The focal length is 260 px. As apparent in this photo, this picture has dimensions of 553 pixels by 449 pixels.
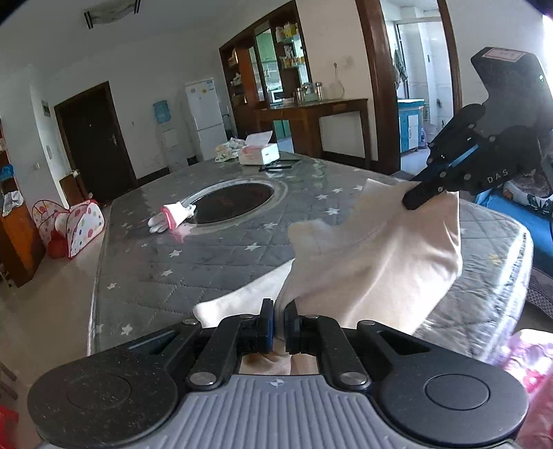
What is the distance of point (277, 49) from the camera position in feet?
8.802

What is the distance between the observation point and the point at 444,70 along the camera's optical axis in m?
2.681

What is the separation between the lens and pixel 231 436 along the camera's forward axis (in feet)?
0.133

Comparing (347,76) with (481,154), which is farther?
(347,76)

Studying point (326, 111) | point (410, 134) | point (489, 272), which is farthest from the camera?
point (410, 134)

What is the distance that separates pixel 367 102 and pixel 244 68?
2.621m

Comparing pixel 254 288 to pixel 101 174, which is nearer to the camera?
pixel 254 288

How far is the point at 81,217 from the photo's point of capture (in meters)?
2.205

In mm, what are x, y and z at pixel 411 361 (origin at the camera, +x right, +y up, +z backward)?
(39, -35, -62)

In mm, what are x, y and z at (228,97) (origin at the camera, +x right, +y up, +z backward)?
(-916, 2681, -4167)

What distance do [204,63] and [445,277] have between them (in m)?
4.984

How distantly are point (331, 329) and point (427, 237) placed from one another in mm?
162

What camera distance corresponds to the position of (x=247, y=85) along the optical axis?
147.80 inches

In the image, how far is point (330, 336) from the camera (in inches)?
3.43

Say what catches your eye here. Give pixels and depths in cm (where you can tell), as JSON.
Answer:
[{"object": "tissue box", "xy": [259, 153], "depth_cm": 81.1}, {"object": "round dark inset", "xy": [235, 202], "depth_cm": 61.8}, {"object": "grey quilted table", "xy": [194, 262], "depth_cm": 41.8}, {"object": "cream white garment", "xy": [373, 262]}]

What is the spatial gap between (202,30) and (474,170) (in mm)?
5182

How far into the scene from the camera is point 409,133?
2679mm

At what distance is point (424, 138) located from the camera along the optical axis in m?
2.988
